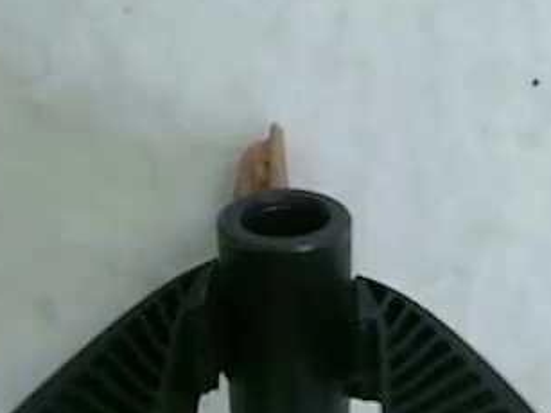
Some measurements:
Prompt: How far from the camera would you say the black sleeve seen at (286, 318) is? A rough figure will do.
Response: It's roughly 11 centimetres from the lens.

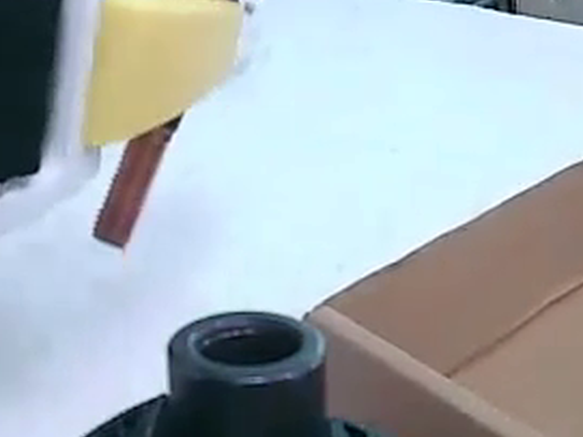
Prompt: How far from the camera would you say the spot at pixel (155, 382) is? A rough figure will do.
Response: It's roughly 24 centimetres from the lens.

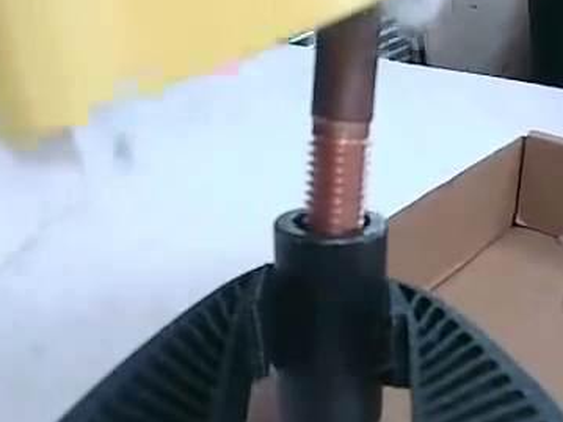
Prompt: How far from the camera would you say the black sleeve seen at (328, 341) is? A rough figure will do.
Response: It's roughly 11 centimetres from the lens.

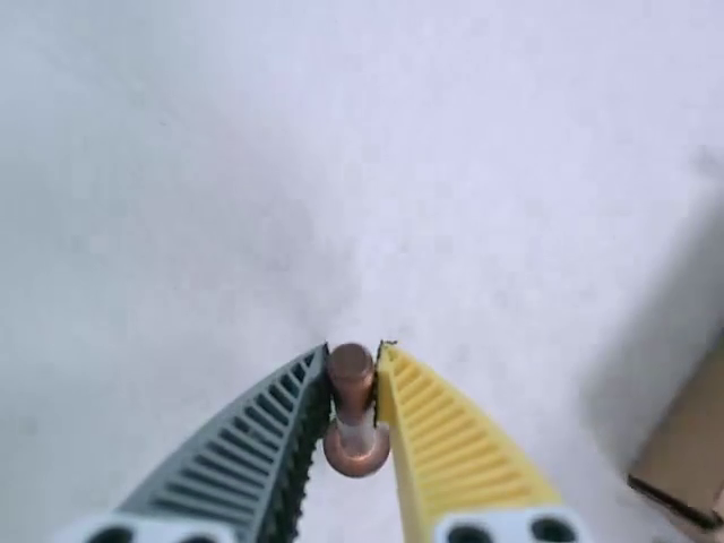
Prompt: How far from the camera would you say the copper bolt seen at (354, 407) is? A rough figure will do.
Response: It's roughly 12 centimetres from the lens.

